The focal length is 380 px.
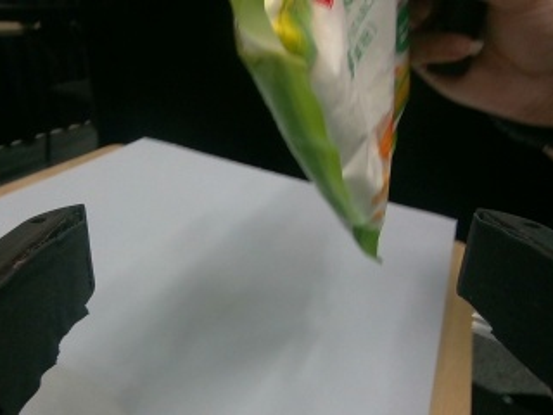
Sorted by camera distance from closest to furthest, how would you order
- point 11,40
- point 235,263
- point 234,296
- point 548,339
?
point 548,339
point 234,296
point 235,263
point 11,40

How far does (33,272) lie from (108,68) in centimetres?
143.2

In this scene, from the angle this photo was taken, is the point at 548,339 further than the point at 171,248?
No

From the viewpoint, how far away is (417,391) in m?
0.27

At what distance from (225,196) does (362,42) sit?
0.35m

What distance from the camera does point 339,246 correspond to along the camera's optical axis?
0.42 m

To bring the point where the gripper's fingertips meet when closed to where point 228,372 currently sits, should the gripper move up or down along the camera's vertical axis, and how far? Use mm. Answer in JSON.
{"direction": "down", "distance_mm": 111}

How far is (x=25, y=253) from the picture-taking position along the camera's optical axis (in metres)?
0.06

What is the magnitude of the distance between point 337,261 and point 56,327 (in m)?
0.34

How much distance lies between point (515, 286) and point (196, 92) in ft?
3.51

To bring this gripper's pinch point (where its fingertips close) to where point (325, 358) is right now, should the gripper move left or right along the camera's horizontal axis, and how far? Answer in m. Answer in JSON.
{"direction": "right", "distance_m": 0.038}

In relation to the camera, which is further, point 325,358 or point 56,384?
point 325,358

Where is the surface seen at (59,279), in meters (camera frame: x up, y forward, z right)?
(-0.014, 0.071, -0.043)

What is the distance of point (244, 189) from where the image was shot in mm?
524

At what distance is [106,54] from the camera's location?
49.31 inches

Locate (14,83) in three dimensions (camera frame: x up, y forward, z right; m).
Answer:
(0.677, 1.911, -1.430)

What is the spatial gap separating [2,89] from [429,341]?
2347mm

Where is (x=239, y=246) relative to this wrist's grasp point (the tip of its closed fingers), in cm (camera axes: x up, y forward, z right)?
(-3.4, 28.8, -3.9)

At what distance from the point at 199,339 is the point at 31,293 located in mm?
243

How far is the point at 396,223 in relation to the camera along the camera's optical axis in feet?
1.57

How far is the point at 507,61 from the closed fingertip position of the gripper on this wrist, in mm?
202

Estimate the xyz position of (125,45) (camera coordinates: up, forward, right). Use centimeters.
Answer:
(52.8, 117.7, -49.3)

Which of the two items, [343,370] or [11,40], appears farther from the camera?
[11,40]

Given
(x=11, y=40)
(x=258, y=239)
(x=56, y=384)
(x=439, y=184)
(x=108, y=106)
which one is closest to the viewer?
(x=56, y=384)

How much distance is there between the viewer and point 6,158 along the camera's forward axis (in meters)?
1.95

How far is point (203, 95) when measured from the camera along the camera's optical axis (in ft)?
3.41

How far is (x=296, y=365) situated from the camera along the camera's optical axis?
279mm
